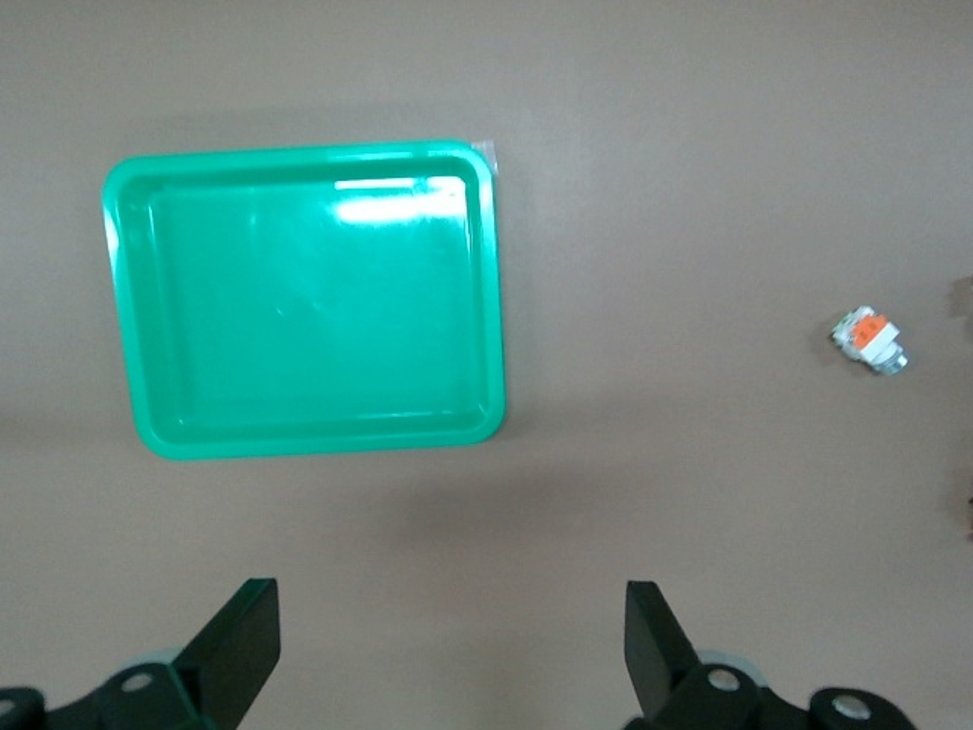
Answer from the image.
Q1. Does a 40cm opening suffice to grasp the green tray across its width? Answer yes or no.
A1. Yes.

